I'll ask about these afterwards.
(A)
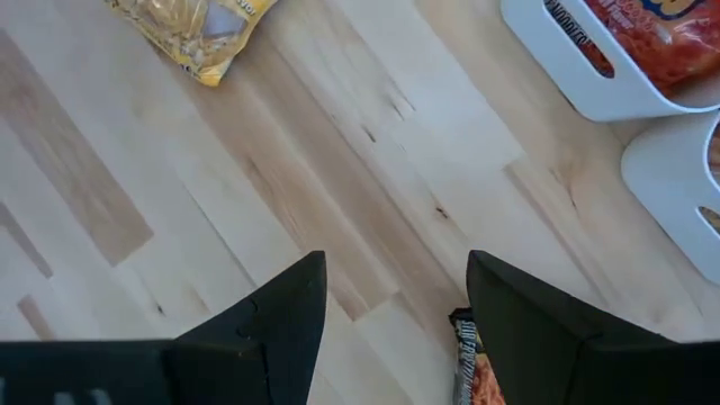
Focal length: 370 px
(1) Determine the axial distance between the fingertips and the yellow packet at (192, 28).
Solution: approx. 0.176 meters
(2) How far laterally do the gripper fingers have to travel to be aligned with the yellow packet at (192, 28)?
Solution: 0.128 meters left
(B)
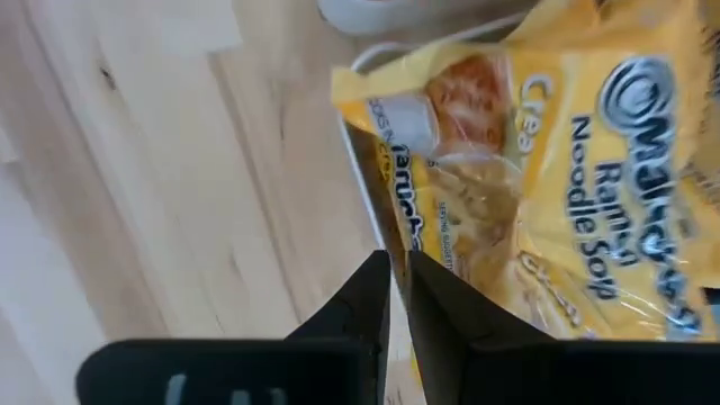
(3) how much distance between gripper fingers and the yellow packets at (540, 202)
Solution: approx. 0.072 meters
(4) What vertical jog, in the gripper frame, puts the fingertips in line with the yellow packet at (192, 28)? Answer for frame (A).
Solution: 0.081 meters up
